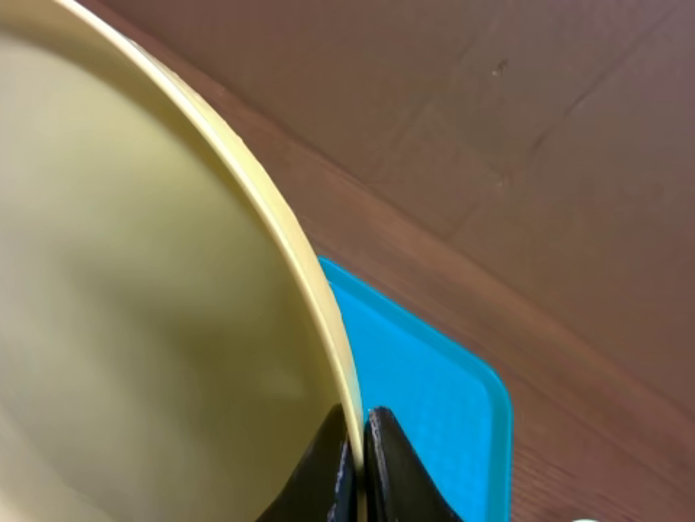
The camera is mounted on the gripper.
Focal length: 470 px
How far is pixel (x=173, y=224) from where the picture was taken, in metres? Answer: Estimated at 0.110 metres.
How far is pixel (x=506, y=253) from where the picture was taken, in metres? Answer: Estimated at 0.680 metres.
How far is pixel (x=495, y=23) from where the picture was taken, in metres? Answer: Estimated at 0.520 metres.
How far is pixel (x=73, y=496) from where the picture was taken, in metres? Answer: Estimated at 0.149 metres.
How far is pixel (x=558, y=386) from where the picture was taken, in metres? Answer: Estimated at 0.615 metres.
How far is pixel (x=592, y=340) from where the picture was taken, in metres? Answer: Estimated at 0.719 metres.
